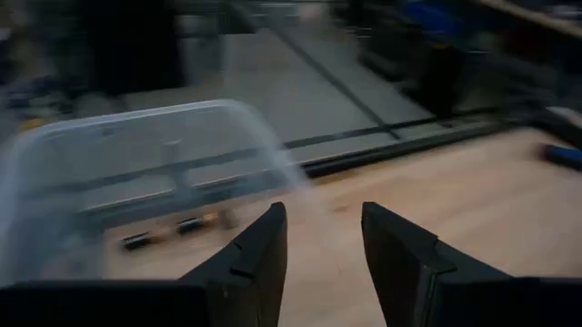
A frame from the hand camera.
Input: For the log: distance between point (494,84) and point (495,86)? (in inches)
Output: Roughly 1.4 inches.
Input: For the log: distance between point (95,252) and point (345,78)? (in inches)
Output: Roughly 107.4 inches.
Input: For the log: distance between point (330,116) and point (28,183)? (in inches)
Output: Roughly 82.7 inches.
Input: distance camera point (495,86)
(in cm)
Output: Roughly 301.9 centimetres.
